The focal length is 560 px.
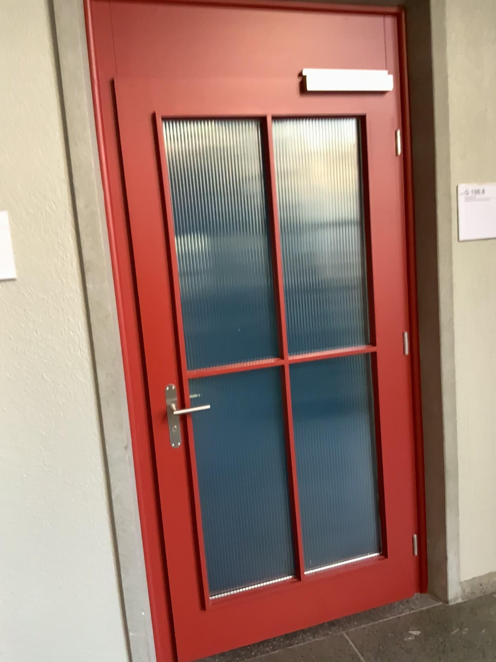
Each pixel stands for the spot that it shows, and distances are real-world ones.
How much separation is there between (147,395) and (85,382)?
0.24 metres

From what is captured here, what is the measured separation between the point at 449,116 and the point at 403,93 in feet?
0.65

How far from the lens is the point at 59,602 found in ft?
6.11

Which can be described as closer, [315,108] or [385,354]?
[315,108]

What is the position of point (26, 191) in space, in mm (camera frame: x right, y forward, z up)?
(-682, 1696, 420)

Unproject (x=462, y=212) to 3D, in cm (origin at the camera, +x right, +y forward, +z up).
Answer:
(84, 217, 46)

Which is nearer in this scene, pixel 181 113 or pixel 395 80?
pixel 181 113

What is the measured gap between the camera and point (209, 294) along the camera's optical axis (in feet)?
6.51

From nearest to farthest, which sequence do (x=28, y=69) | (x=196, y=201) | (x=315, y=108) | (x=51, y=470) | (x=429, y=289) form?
(x=28, y=69)
(x=51, y=470)
(x=315, y=108)
(x=429, y=289)
(x=196, y=201)

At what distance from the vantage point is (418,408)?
7.50 ft

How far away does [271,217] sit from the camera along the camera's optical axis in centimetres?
201

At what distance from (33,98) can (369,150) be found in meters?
1.18

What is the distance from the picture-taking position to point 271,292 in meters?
2.06

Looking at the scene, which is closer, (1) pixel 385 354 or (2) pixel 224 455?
(2) pixel 224 455

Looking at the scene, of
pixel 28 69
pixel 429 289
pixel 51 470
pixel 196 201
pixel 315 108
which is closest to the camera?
pixel 28 69

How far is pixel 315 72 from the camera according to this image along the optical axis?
201cm

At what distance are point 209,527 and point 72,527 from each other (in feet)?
1.67

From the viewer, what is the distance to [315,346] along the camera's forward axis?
2178 mm

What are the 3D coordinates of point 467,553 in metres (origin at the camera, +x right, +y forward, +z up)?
(0.94, 2.38, -0.96)

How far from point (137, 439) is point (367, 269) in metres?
1.06

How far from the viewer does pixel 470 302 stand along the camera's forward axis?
7.32ft

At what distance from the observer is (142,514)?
78.7 inches

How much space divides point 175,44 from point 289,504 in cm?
170
